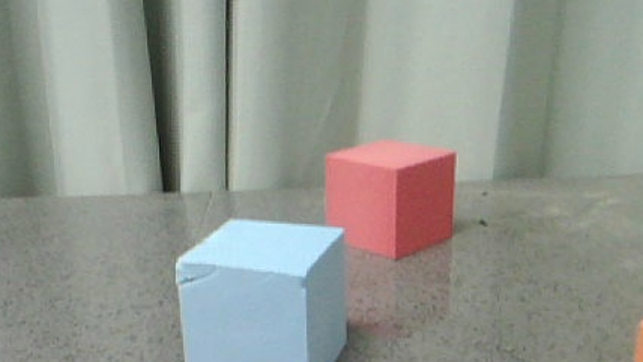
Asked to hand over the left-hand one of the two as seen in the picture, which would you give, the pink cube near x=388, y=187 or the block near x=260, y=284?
the block
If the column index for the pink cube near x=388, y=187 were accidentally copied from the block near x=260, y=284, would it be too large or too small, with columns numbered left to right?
too small
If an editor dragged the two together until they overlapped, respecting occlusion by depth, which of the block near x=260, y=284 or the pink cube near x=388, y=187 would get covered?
the pink cube
